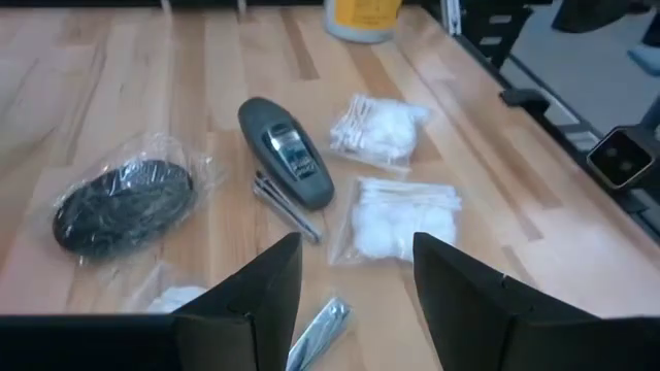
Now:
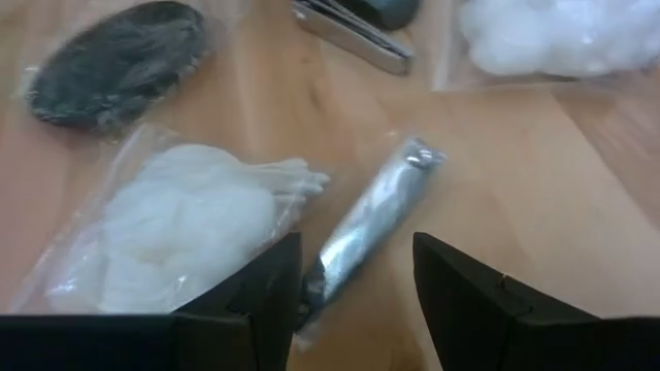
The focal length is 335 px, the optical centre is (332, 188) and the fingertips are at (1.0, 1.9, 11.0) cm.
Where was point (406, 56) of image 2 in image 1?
[317, 236]
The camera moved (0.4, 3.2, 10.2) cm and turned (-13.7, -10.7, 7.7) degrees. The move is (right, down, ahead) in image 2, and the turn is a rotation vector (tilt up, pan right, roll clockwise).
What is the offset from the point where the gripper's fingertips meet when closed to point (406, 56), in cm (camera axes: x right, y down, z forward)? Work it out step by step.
In image 1: (317, 236)
Lens distortion: small
Corrected for the turn = (317, 236) rotated by (13.7, 10.7, -7.7) degrees = (381, 153)
Parallax in y = 153 - 56 = 97 px
Pixels from centre = 153 - 188 = -35 px
Depth = (focal length × move down - pixels from centre × move ahead) / parallax = (335 × 3.2 - (-35) × 10.2) / 97 = (1072 - (-357)) / 97 = 1429 / 97 = 14.7 cm
Right of the camera = (x - centre x) × depth / focal length = (406 - 332) × 14.7 / 335 = 3.2 cm
Down from the camera = (y - centre y) × depth / focal length = (56 - 188) × 14.7 / 335 = -5.8 cm
From the fingertips = (right, down, depth) - fingertips = (3.2, -5.8, 14.7) - (1.0, 1.9, 11.0) = (2.2, -7.7, 3.7) cm
If I closed now, would that point be between the fingertips? no
